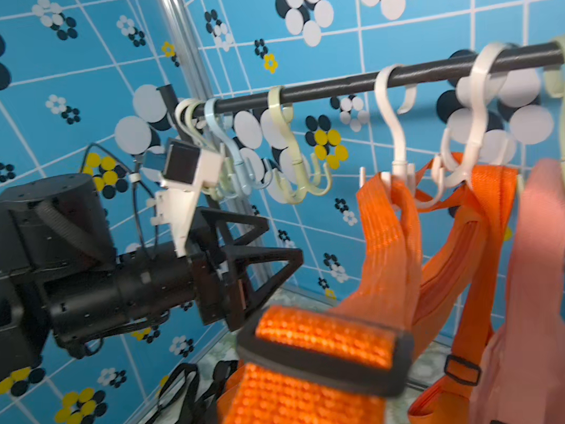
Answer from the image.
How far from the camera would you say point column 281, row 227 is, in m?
Roughly 0.940m.
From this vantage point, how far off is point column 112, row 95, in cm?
77.2cm.
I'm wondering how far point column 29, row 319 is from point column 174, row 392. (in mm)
It's about 650mm.
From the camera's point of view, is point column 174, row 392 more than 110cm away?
nope
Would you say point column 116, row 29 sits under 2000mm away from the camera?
yep
